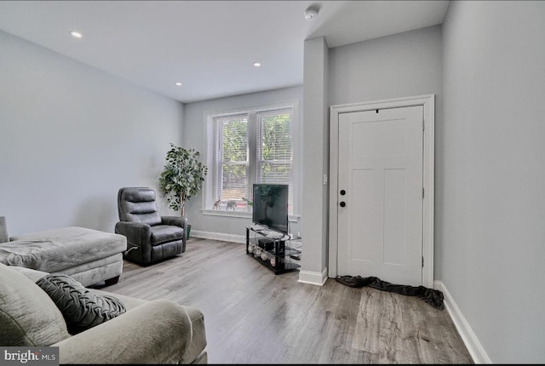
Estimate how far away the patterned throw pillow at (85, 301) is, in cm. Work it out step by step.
Edge pixels: (49, 274), (87, 329)
Actual size: about 25.3 cm
Size in the image = sqrt((87 - 49)^2 + (329 - 274)^2) = 67 px
Focal length: about 240 px
Depth = focal length * actual size / size in the image = 240 * 25.3 / 67 = 90.6 cm
